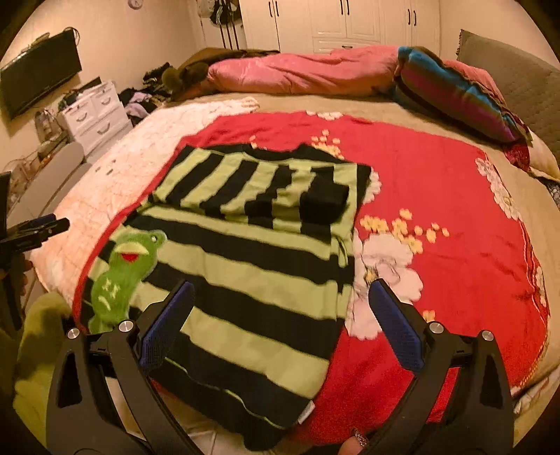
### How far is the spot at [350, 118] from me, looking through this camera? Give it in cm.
52.0 centimetres

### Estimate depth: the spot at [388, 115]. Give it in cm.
60.0 centimetres

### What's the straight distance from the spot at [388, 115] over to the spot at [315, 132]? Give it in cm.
33.0 centimetres

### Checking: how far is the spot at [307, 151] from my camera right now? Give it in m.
0.426 metres

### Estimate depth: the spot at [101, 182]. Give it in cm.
52.2 centimetres

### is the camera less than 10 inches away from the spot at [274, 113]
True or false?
false

